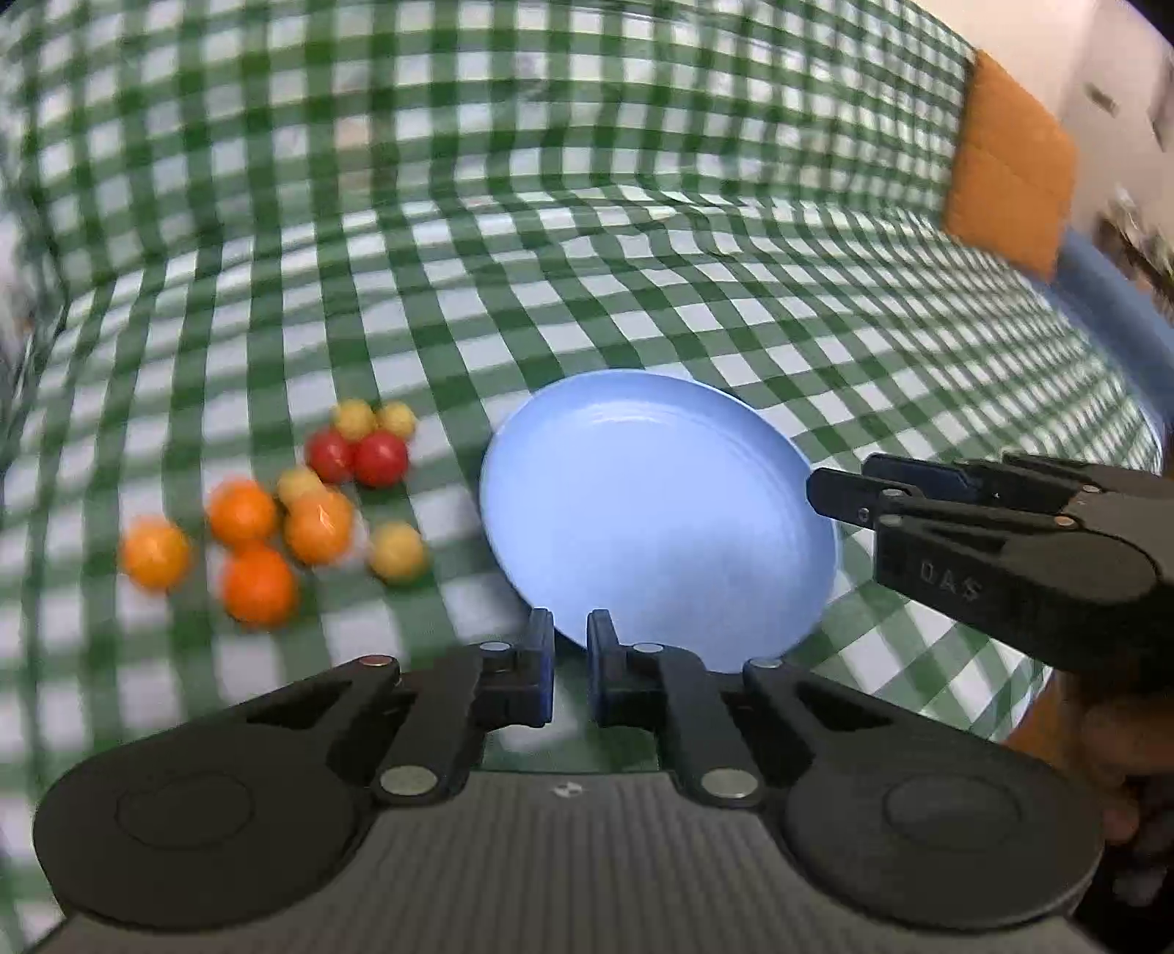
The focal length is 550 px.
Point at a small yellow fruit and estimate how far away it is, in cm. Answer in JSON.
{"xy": [397, 555], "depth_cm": 25.8}
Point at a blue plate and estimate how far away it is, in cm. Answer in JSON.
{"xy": [637, 494], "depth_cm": 32.0}
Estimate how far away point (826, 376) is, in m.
0.44
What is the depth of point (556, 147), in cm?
53.0
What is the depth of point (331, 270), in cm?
41.5
